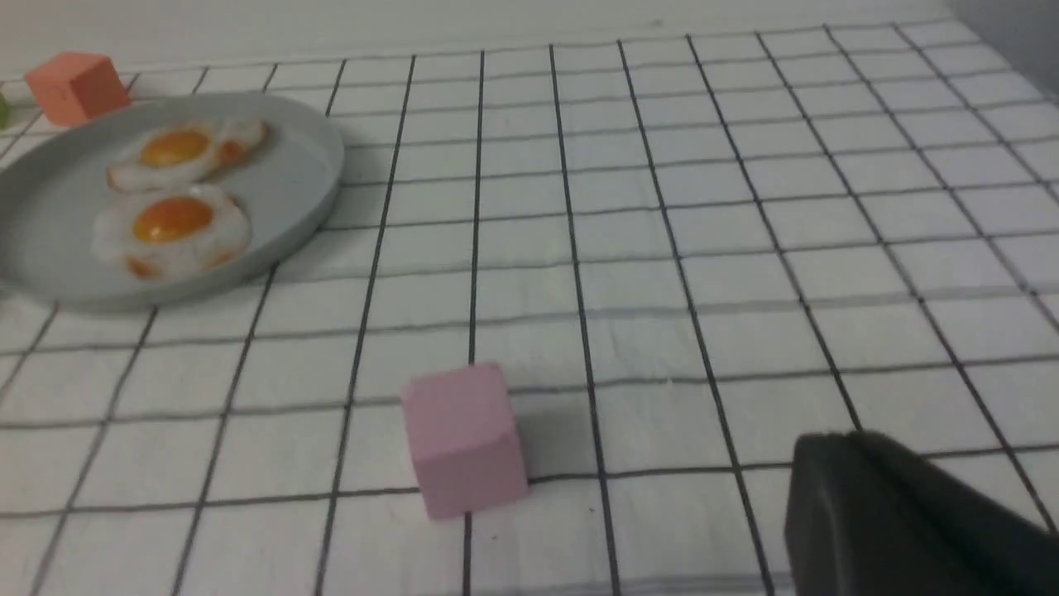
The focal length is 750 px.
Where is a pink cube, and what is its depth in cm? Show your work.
Location: (465, 445)
Opposite edges: (448, 373), (479, 509)
Size in the image = √((479 − 448)² + (509 − 373)²) = 139 px
Actual size ≈ 4.8 cm
Depth = focal length × actual size / size in the image = 750 × 4.8 / 139 = 25.9 cm
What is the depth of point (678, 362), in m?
0.306
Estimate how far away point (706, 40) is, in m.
0.528
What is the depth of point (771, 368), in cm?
30.0
